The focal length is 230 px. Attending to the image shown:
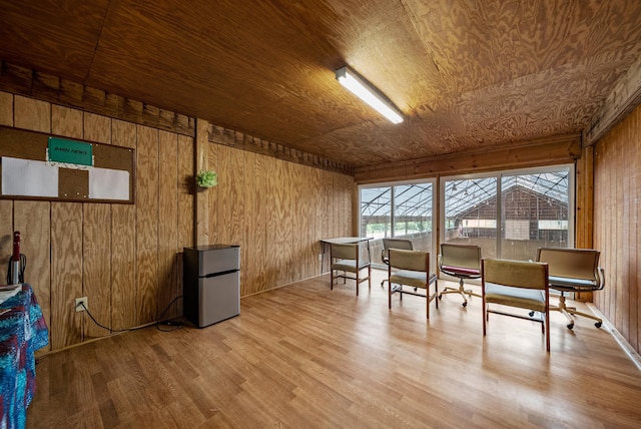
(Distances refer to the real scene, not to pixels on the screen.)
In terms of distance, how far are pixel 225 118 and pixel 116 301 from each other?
2397mm

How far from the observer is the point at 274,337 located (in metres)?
2.43

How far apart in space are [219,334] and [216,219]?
4.88ft

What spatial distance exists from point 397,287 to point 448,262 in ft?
3.07

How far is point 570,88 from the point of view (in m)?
2.22

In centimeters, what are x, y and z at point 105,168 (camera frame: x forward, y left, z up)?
(237, 218, 46)

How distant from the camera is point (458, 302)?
3400 millimetres

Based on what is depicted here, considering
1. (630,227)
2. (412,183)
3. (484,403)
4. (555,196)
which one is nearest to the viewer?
(484,403)

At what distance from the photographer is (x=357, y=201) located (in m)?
5.89

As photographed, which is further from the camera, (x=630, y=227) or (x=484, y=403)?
(x=630, y=227)

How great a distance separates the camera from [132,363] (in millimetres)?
1982

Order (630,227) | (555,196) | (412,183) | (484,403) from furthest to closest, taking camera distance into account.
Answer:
(412,183), (555,196), (630,227), (484,403)

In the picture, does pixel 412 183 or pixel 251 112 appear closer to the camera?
pixel 251 112

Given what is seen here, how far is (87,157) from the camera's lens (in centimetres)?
227

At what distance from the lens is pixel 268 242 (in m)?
3.94

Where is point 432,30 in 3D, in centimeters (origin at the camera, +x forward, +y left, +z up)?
(155, -74, 122)

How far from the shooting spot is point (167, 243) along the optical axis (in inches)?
110

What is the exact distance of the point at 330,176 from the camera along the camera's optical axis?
17.0 ft

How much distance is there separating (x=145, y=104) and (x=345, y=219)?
4177mm

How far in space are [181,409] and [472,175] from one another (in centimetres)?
511

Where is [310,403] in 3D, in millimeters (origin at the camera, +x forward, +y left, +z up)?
(1576, 64, -1274)

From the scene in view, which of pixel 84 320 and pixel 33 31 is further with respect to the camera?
pixel 84 320

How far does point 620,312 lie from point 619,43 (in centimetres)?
254
